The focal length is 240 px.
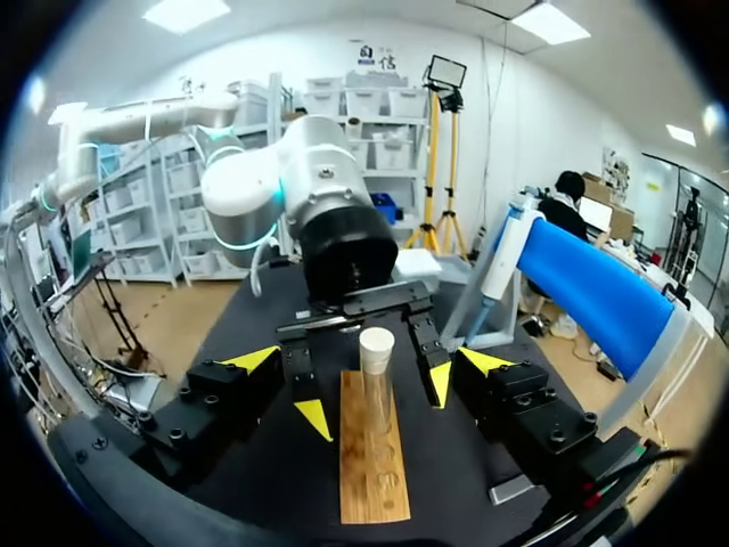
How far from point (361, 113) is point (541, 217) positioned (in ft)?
5.632

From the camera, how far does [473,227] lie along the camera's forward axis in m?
2.492

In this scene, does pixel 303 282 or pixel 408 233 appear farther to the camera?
pixel 408 233

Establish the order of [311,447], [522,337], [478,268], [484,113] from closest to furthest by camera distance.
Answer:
[311,447], [478,268], [522,337], [484,113]

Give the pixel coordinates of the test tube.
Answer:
[376, 393]

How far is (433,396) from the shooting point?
16.8cm

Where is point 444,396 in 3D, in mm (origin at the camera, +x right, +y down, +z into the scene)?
(60, 103, 164)

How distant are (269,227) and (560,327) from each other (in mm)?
1935

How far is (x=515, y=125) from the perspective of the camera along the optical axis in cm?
199.8

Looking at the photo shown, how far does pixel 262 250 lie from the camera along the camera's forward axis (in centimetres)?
28.7

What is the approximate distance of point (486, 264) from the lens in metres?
0.325

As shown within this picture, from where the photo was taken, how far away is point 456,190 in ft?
7.565

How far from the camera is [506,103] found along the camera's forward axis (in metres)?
1.879

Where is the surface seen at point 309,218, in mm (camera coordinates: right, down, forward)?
(-56, -45, 217)

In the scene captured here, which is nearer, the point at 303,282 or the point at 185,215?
the point at 303,282

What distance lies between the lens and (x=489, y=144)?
6.876ft

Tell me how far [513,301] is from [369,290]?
30.3 cm

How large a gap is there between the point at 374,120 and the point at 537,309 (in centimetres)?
189.6
